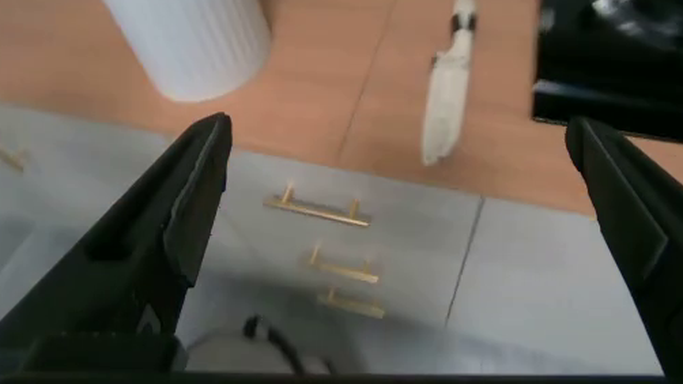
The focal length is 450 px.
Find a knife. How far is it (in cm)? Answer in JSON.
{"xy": [449, 98], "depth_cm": 48.5}
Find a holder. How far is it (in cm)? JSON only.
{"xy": [174, 10], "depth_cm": 41.7}
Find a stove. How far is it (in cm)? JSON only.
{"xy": [671, 30], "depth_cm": 52.5}
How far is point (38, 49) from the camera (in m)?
0.61
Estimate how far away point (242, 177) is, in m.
0.59
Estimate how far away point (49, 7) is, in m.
0.67
